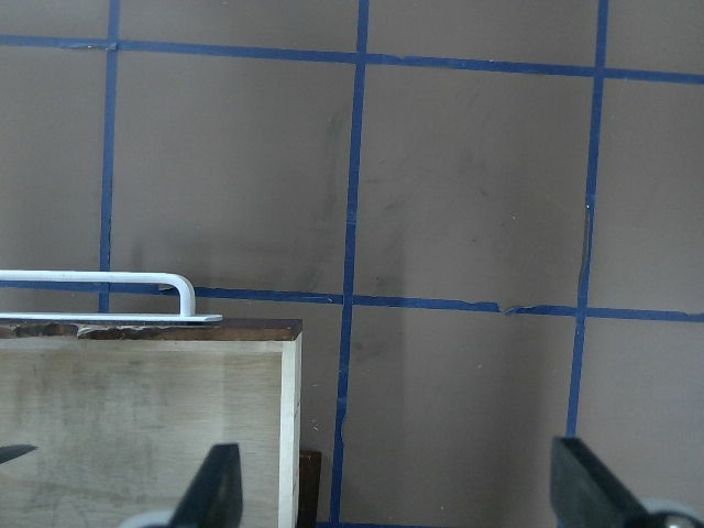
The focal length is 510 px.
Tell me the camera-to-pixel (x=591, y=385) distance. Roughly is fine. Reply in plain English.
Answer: Pixel (x=591, y=385) sits 21 inches from the camera.
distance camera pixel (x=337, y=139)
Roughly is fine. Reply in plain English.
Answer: The distance from the camera to pixel (x=337, y=139) is 20 inches.
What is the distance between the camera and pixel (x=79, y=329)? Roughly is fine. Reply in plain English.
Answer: Looking through the camera, pixel (x=79, y=329) is about 13 inches away.
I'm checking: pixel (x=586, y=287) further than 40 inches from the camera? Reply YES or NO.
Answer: NO
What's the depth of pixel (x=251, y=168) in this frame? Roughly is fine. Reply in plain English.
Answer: Measured from the camera, pixel (x=251, y=168) is 20 inches away.
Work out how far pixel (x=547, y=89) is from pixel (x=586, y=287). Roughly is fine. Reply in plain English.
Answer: From pixel (x=547, y=89) to pixel (x=586, y=287) it is 8 inches.
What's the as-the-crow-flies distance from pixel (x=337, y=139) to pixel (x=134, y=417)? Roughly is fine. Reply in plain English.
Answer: From pixel (x=337, y=139) to pixel (x=134, y=417) it is 12 inches.
